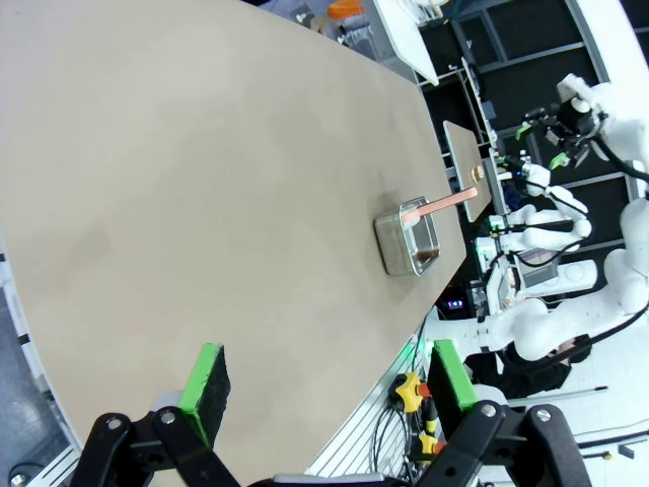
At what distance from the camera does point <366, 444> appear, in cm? 74.5 cm
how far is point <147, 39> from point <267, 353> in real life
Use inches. 13.6 in
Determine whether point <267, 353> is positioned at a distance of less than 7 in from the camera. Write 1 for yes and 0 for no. 0
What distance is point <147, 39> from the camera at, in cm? 29.7 cm
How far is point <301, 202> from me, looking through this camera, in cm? 46.6 cm
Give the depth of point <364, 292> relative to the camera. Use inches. 21.8 in
